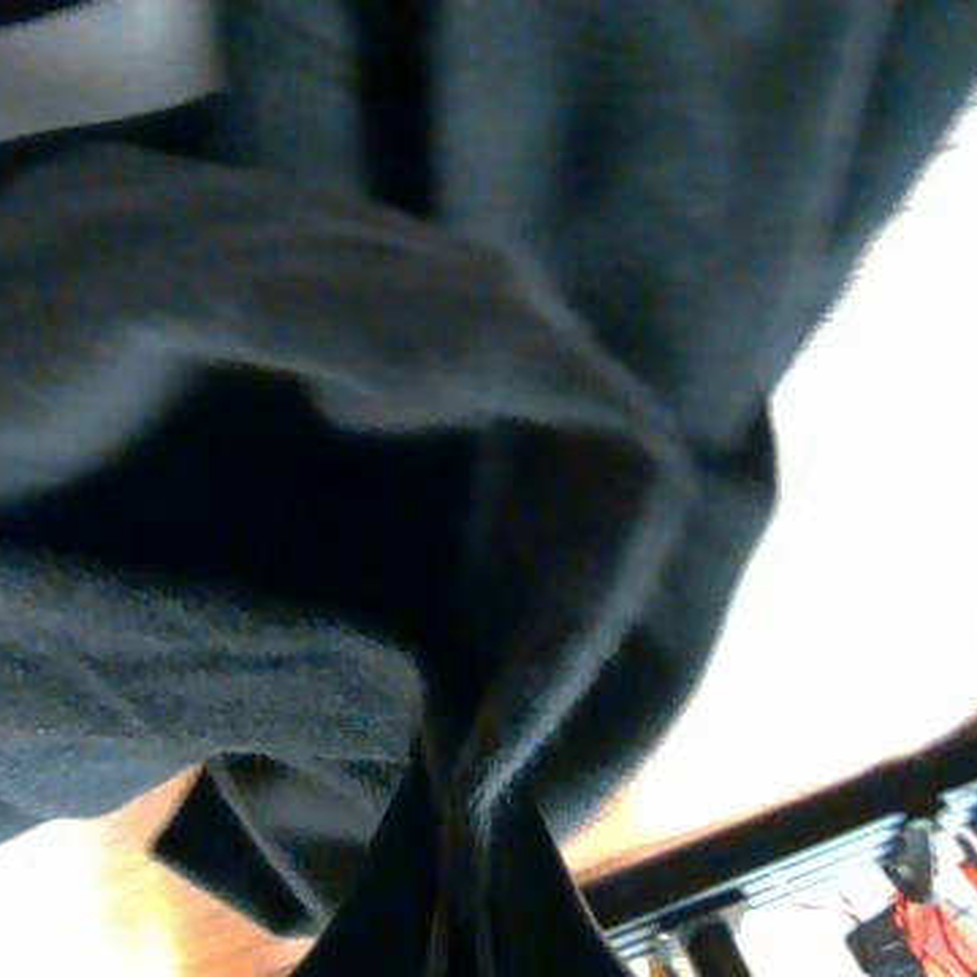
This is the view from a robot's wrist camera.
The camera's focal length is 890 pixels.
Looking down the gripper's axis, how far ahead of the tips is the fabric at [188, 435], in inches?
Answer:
2.2
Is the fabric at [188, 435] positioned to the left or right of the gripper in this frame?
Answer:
left
